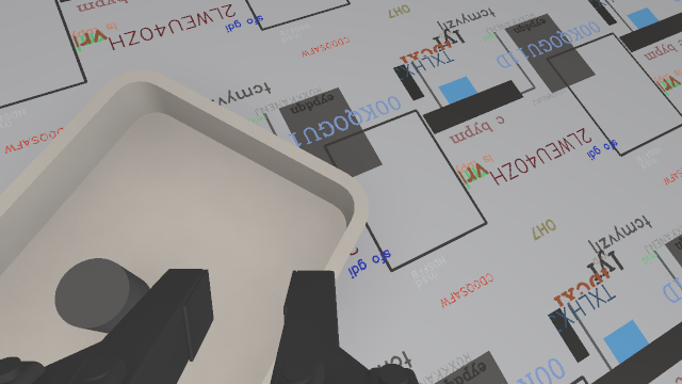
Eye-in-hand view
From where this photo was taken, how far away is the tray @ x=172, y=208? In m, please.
It's about 0.206 m away.

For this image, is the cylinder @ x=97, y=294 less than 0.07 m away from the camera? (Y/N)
N

